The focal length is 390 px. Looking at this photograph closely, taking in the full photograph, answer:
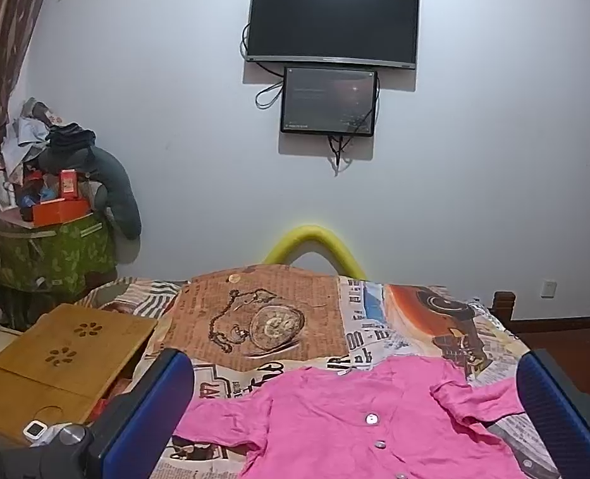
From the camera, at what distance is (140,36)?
162.9 cm

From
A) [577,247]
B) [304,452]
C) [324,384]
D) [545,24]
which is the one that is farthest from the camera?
[577,247]

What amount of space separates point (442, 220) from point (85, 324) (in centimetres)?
151.4

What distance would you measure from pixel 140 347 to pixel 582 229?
2.067 m

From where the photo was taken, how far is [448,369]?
59.0 centimetres

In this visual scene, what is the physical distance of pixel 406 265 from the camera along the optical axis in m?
1.781

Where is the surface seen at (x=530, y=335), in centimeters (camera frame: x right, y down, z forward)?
(125.4, 52.9, 177.8)

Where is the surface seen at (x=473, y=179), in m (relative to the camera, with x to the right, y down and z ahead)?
(0.820, -0.282, 1.651)

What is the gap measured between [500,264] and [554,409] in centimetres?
192.0

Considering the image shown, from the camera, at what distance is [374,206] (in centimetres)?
172.8

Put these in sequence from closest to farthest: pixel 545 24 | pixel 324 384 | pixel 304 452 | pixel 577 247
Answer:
pixel 304 452 < pixel 324 384 < pixel 545 24 < pixel 577 247

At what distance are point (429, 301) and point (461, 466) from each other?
0.589 metres

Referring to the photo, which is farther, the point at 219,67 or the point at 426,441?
the point at 219,67

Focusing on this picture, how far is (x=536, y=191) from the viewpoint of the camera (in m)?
1.630

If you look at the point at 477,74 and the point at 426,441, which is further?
the point at 477,74

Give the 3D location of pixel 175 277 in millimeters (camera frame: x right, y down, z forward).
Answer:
(-607, 189, 1899)

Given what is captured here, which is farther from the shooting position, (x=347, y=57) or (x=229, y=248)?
(x=229, y=248)

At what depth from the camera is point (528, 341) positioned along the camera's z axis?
1726 millimetres

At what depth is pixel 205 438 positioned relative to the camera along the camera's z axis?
45.9 centimetres

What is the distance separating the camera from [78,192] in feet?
5.101

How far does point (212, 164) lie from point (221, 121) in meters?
0.200

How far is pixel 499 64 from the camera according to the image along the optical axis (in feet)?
4.930

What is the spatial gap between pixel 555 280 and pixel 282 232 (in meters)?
1.461
